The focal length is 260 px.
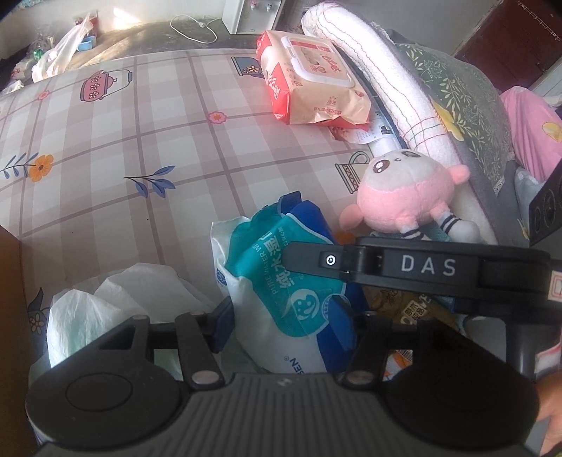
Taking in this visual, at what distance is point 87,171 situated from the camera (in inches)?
8.05

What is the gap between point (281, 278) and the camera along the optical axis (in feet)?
0.492

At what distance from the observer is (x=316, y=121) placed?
27.4 cm

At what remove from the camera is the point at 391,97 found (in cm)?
27.3

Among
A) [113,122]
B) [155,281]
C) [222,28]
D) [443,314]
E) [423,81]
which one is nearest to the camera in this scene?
[155,281]

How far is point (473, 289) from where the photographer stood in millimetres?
74

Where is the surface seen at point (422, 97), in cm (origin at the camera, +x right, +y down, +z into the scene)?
(17.0, -17.4, 25.3)

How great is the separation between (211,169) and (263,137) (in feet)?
0.239

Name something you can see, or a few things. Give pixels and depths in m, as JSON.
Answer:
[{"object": "red-and-beige wipes pack", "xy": [309, 77], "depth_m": 0.252}, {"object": "pink plush toy", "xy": [407, 197], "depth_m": 0.203}, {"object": "rolled white towel", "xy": [379, 81], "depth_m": 0.281}, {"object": "yellow snack packet", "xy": [411, 309], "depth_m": 0.202}, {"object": "checked bedsheet", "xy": [141, 141], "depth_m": 0.232}, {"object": "grey floral pillow", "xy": [467, 91], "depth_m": 0.299}]

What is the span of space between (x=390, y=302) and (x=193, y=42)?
145.5 centimetres

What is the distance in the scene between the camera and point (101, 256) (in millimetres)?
186

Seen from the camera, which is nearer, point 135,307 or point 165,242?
point 135,307

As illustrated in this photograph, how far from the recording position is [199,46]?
1.012 meters

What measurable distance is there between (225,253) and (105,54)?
1481 mm

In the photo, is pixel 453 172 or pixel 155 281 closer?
pixel 155 281

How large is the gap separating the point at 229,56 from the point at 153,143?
200 millimetres

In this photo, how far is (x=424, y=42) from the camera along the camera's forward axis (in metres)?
1.627

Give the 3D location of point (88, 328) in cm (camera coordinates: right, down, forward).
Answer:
(-8.4, 3.8, 8.5)
